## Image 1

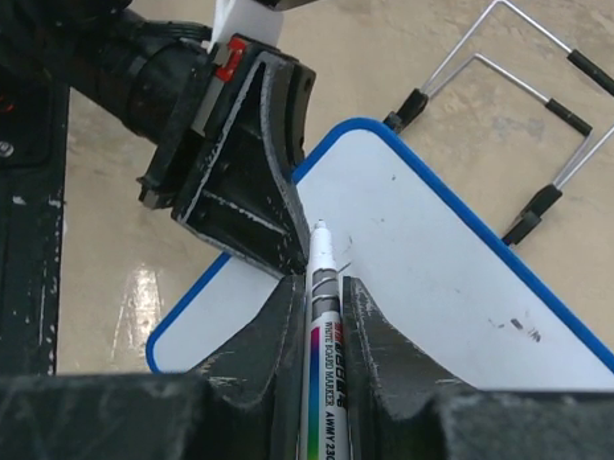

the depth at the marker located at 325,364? Estimated at 11.9 cm.
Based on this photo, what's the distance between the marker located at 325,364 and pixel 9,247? ~40.3 cm
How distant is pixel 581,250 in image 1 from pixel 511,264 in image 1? Somewhere around 26.5 cm.
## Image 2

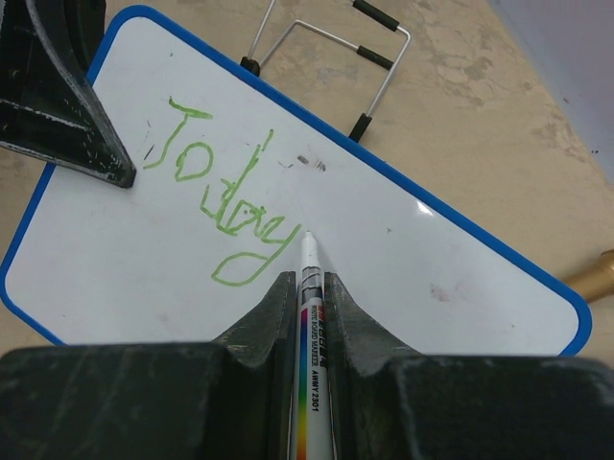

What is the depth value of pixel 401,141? The camera is 45.8 cm from pixel 401,141.
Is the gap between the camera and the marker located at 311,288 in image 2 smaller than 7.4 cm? nope
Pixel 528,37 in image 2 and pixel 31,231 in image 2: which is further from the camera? Pixel 528,37 in image 2 is deeper.
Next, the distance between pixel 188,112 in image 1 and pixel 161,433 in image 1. 23.2 cm or so.
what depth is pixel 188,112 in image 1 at Approximately 24.9 cm.
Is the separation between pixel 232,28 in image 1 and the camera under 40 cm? yep
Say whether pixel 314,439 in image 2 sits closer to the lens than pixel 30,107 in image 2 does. yep
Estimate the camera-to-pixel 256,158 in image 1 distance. Roughly 25.6 cm.
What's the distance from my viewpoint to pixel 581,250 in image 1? Its depth is about 46.5 cm.
